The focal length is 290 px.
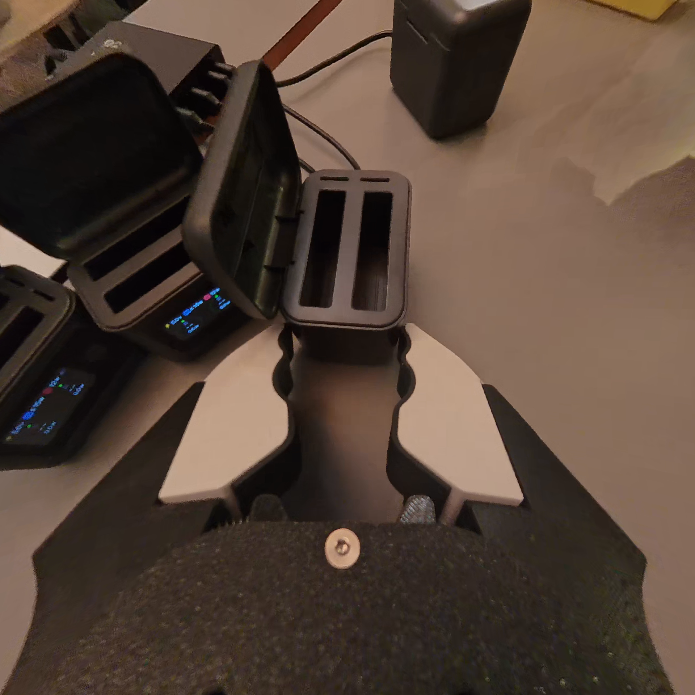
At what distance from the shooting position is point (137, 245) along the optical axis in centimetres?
12.9

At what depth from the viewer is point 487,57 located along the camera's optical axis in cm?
15.9

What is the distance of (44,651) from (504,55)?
270mm

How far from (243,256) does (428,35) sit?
175 millimetres

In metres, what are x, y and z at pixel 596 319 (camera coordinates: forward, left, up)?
(0.150, -0.128, 0.015)

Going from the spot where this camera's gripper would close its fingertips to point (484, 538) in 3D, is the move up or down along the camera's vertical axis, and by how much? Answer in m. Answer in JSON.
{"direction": "down", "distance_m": 0.045}

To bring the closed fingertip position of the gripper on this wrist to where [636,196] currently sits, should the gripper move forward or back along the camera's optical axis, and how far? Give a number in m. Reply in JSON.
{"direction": "forward", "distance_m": 0.030}

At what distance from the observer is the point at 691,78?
201mm

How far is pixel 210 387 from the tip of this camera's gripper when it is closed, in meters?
0.072

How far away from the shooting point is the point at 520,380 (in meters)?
0.142

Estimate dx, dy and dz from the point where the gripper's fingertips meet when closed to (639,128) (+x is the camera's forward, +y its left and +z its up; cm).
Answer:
(4.7, -19.1, 13.3)

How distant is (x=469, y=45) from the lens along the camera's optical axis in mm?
150

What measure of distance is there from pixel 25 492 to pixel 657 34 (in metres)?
0.497

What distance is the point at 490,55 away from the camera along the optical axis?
0.519 ft

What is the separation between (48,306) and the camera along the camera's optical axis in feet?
0.375

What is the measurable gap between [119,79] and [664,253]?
263mm

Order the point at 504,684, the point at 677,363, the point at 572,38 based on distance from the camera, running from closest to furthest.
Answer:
the point at 504,684 → the point at 677,363 → the point at 572,38

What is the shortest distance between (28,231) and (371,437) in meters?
0.161

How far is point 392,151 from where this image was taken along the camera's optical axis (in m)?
0.197

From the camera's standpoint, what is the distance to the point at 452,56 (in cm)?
15.4

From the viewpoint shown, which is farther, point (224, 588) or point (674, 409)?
point (674, 409)

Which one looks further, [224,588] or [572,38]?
[572,38]

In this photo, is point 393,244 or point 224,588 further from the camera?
point 393,244

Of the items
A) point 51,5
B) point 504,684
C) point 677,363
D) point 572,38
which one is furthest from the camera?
point 572,38

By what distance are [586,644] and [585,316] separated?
0.154 m

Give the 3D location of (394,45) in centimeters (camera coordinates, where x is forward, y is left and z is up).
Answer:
(19.1, -3.1, 19.8)

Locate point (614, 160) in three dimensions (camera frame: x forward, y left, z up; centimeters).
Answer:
(18.3, -16.8, 11.7)
